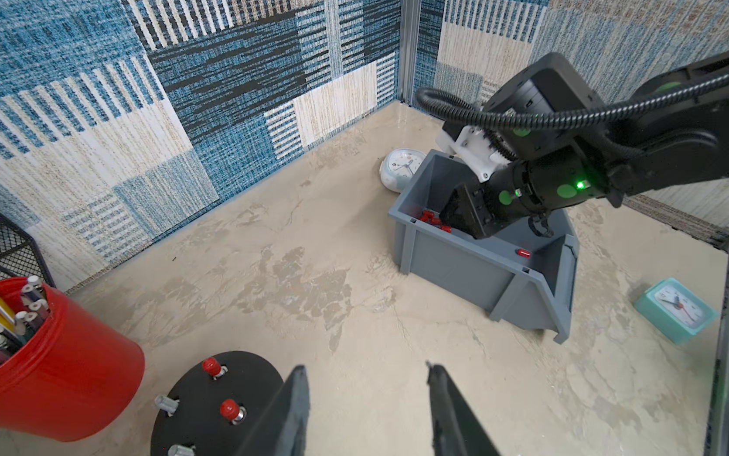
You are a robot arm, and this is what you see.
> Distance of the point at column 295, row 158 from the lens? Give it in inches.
27 in
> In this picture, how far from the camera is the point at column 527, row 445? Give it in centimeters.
33 cm
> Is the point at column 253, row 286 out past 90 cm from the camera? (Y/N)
N
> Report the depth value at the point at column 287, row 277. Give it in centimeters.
46 cm
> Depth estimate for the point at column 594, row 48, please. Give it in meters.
0.49 m
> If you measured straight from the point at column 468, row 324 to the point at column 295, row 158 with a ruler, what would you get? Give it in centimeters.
50 cm
